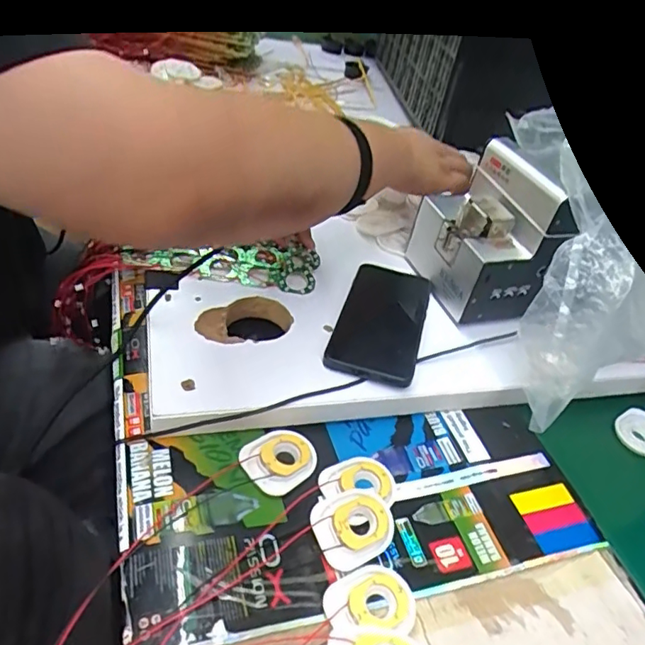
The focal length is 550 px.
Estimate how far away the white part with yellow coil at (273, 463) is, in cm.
42.7
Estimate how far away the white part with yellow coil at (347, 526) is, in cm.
39.3
